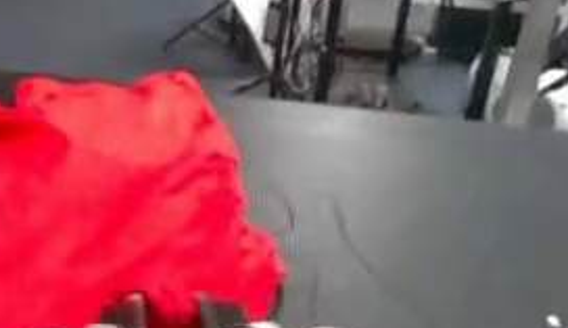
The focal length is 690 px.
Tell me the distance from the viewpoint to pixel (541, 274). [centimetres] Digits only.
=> 37.9
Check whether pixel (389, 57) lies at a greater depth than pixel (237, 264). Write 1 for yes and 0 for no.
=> 1
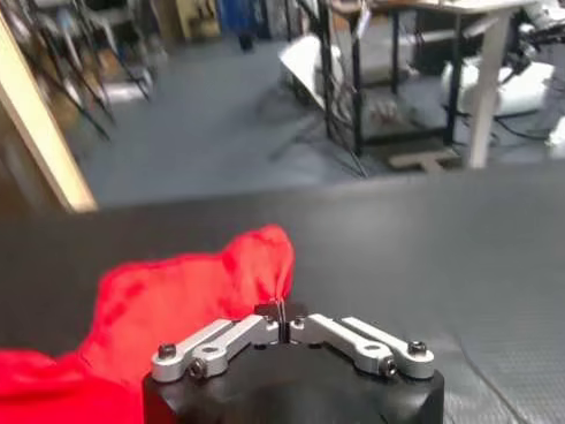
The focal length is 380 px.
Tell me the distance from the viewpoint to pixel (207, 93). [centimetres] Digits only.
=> 368.8
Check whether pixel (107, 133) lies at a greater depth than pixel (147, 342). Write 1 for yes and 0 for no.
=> 1
